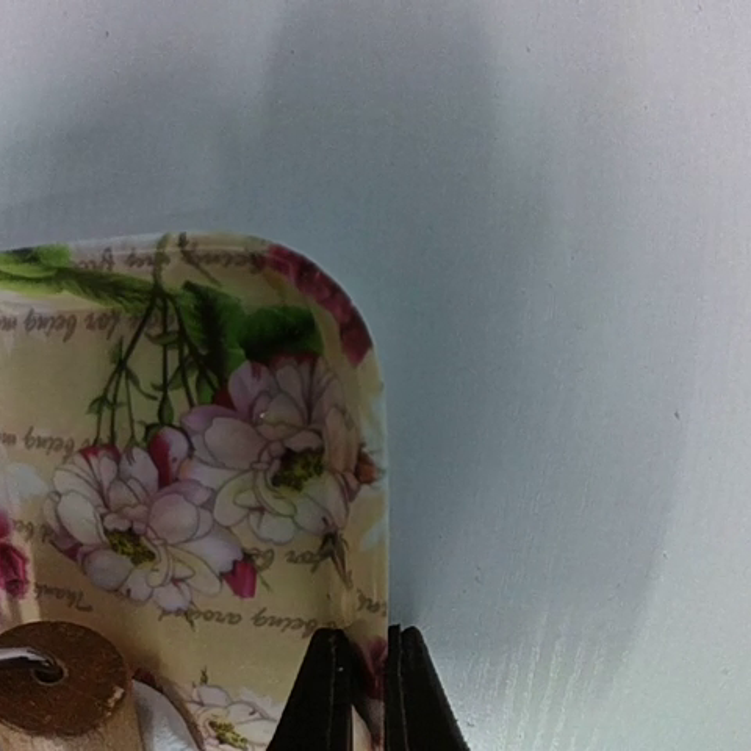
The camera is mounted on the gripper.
**Question:** Placing a thin print of this photo face up on a lightbox and looking down, which side would the wooden rolling pin appear on: right or left?
**Answer:** Left.

**Question:** If the arm reached for the image centre instead of the wooden rolling pin, which way would it need to shift to reach the wooden rolling pin, left or right?
**Answer:** Left.

**Question:** A hand reaching in from which edge of the photo is less likely to knock the floral tray seen at (135, 423), right or left?
**Answer:** Right.

**Question:** Which half of the picture (left or right) would you mask so that the part of the floral tray seen at (135, 423) stays visible?
**Answer:** Right.

